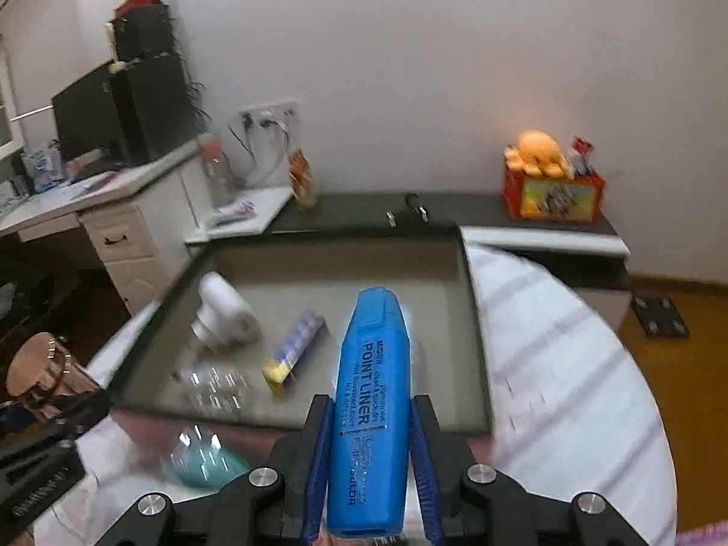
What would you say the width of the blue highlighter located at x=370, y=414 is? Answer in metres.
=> 0.023 m.
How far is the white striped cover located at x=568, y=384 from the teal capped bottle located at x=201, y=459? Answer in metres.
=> 0.271 m.
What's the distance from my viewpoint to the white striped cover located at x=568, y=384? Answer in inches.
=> 10.3 in.
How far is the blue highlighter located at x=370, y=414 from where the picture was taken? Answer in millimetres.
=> 104 mm.
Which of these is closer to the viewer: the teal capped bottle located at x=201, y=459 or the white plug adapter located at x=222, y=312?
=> The teal capped bottle.
